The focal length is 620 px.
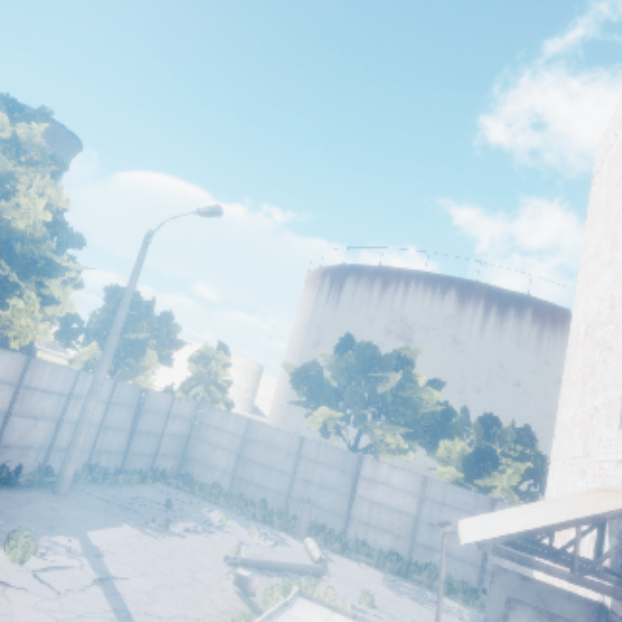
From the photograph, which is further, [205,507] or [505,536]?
[205,507]

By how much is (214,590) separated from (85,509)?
18.1 feet

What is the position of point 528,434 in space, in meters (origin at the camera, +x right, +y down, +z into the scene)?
(11.34, 6.28, 36.74)

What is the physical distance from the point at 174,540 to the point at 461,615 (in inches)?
399

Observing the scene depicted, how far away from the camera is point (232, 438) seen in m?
32.3

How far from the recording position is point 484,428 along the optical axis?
35831 millimetres

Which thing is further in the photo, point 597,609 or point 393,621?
point 393,621

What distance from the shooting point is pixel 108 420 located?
81.2ft

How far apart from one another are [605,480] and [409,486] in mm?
21887

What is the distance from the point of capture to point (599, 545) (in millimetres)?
8710

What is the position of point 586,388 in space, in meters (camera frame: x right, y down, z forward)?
(4.61, 1.20, 11.73)

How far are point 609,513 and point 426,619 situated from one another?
16249mm

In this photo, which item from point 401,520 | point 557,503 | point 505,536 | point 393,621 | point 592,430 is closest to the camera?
point 505,536

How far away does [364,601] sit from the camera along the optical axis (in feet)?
63.9

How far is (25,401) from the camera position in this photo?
19.1 m

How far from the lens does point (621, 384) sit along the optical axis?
9.17 m

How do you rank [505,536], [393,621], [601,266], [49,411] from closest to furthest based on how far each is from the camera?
[505,536] → [601,266] → [393,621] → [49,411]

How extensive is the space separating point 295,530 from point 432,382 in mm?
13185

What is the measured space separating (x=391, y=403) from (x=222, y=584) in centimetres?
1650

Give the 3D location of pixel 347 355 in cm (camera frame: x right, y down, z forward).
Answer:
(159, 204, 3281)

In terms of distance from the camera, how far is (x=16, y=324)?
27698 mm

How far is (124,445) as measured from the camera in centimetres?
2636

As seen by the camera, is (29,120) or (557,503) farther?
(29,120)
